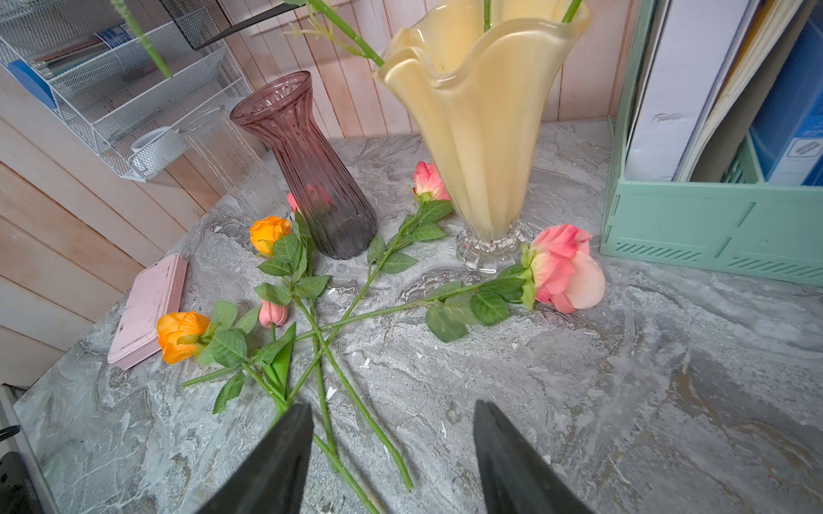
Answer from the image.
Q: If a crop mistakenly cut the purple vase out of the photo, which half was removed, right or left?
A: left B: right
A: A: left
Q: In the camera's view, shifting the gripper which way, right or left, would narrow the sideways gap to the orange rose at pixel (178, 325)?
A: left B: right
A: A: left
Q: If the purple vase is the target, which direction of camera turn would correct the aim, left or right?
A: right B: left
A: B: left
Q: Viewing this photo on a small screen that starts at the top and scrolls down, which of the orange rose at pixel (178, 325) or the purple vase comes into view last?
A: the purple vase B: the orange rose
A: B: the orange rose
